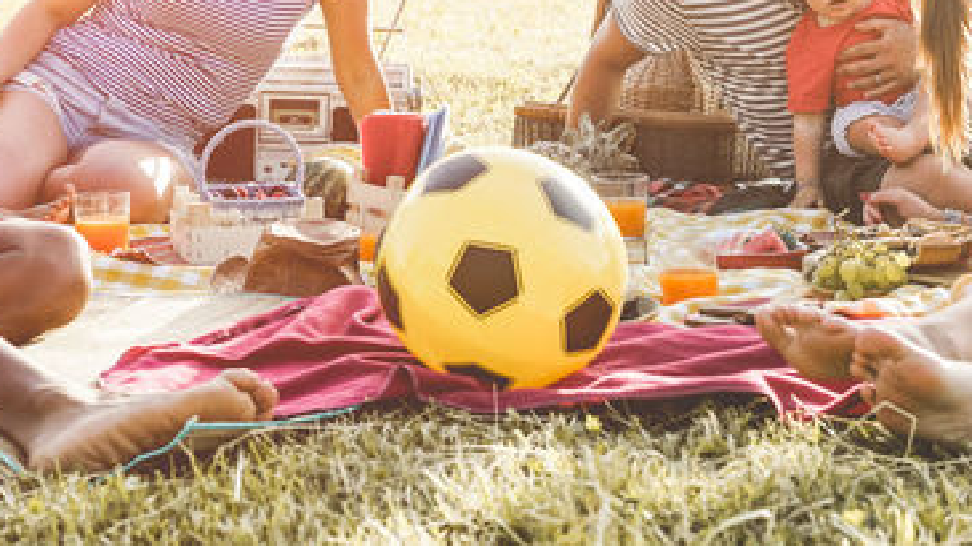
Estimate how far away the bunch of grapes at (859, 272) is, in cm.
403.5
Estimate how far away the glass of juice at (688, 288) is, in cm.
402.0
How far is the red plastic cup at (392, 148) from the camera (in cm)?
440.6
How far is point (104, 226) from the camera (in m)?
4.547
